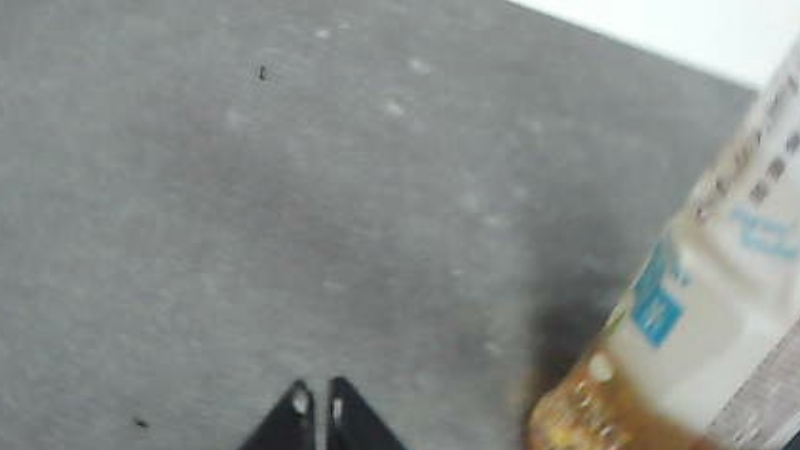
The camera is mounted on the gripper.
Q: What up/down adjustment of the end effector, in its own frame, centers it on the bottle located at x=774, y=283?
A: 1.1 in down
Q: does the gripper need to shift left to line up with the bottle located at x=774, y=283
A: no
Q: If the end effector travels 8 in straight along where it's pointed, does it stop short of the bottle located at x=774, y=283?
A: no
